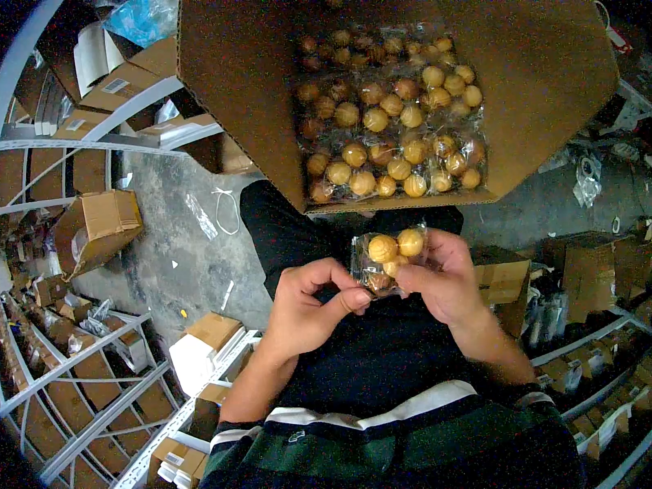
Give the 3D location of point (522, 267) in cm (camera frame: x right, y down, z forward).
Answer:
(69.7, 8.6, 68.6)

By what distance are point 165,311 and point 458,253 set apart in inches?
61.20

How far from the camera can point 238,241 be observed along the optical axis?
3.661 ft

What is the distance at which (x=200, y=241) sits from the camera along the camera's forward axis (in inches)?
44.99

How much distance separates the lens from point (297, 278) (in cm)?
21.9

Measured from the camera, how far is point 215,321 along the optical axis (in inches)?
45.73

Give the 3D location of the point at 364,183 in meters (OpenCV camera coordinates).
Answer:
(0.036, -0.056, 0.227)

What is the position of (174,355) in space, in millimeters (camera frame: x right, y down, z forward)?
(-658, 478, 856)

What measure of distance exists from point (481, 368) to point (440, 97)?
1.066 ft

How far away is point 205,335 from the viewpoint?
1047 millimetres

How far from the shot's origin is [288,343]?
0.230 m

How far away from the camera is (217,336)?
1.031 meters

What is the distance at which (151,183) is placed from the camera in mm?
1148

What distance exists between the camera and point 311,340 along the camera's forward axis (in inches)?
8.88

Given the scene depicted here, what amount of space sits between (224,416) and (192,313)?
3.643 ft
